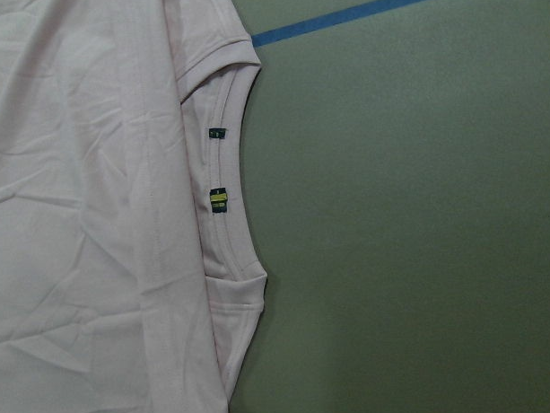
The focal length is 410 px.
Input: The spot at pixel [420, 113] — depth? Answer in inches.
Output: 11
Input: Tell me whether the spot at pixel [30, 30] is closer to the camera than the spot at pixel [141, 238].
Output: no
Input: closer one? the spot at pixel [454, 285] / the spot at pixel [114, 375]
Output: spot at pixel [454, 285]
